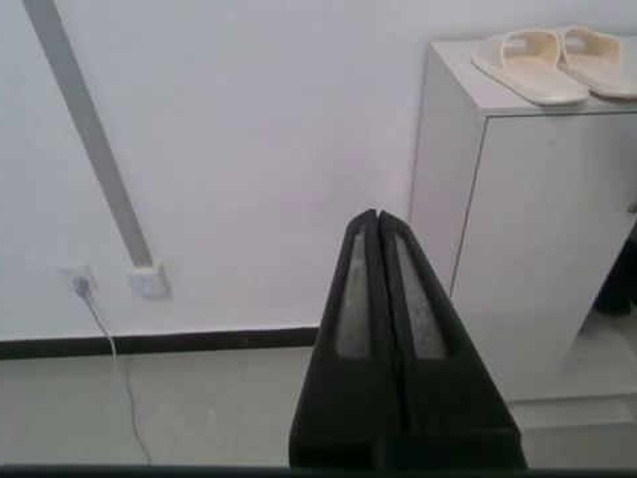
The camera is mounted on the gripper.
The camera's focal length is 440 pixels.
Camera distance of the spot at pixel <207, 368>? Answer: 94.3 cm
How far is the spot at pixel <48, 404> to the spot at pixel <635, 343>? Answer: 117.3 cm
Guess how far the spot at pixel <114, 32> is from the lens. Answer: 58.8 cm
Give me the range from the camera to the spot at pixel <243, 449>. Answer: 82.6 cm
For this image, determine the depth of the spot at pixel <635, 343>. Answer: 78.0 cm
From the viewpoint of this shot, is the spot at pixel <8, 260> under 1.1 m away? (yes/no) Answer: yes
